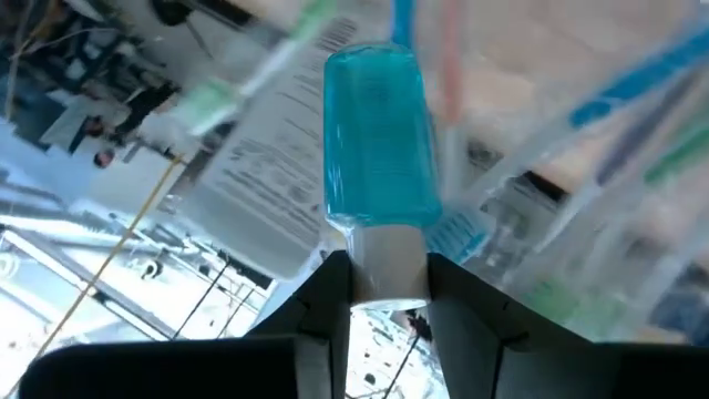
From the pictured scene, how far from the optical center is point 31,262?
230.1 centimetres

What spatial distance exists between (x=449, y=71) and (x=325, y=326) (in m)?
0.28

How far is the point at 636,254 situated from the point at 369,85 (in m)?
0.38

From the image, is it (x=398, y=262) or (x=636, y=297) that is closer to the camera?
(x=398, y=262)

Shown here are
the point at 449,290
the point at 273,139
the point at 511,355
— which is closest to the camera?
the point at 511,355

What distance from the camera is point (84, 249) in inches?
101.99

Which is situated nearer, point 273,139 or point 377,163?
point 377,163

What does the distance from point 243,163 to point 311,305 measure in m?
0.19

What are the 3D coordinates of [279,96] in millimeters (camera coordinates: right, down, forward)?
(-56, -77, 259)

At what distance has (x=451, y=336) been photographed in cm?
8.1

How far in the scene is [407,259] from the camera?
96 mm

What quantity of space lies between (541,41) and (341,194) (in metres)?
0.20

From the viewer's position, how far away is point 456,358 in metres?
0.08

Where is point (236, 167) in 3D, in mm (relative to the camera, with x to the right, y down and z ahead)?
(-82, -24, 244)

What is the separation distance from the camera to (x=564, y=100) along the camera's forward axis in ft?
0.84

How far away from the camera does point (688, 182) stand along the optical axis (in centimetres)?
25.8

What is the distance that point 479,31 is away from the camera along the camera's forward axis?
0.24 m
